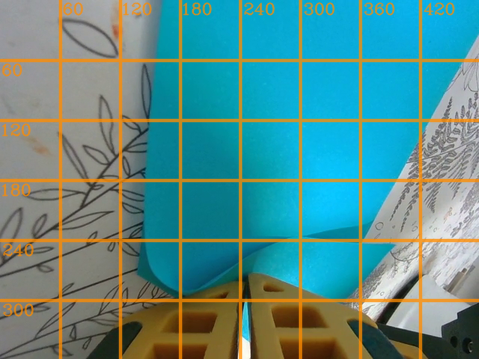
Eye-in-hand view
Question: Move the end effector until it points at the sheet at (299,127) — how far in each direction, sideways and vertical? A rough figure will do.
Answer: 1 cm right, 5 cm up

